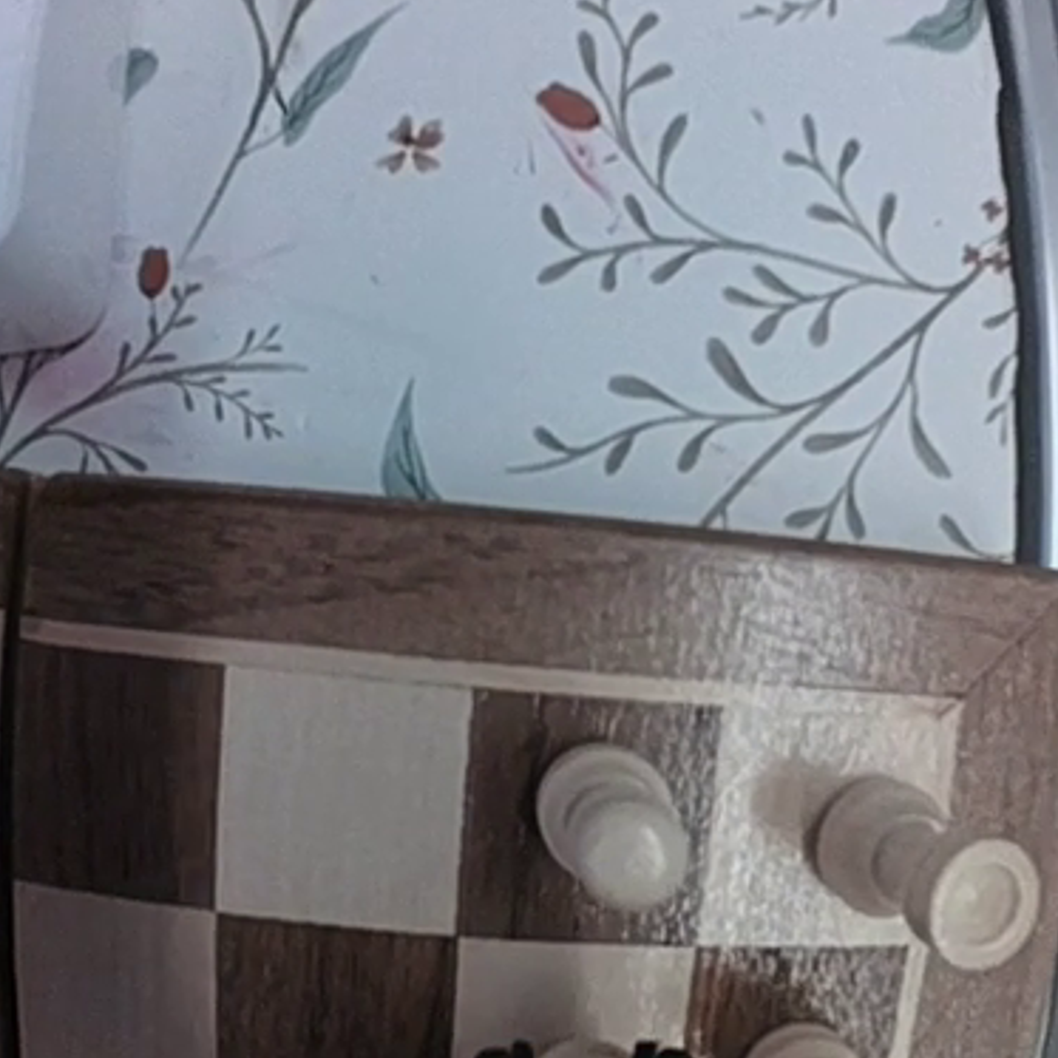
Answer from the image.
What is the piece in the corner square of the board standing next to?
It is standing next to a pale, round-topped chess piece on a dark square.
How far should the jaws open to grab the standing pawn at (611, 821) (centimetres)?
2.1cm
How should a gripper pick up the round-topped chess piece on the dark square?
Close gently around the piece below its rounded top and lift it straight up, without bumping the neighbouring piece.
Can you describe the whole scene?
A wooden chessboard with light and dark squares holds a few pale chess pieces near one corner. Beyond the board is a light surface printed with leafy branches, small flowers and red buds.
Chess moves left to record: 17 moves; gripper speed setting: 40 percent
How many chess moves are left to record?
17 moves
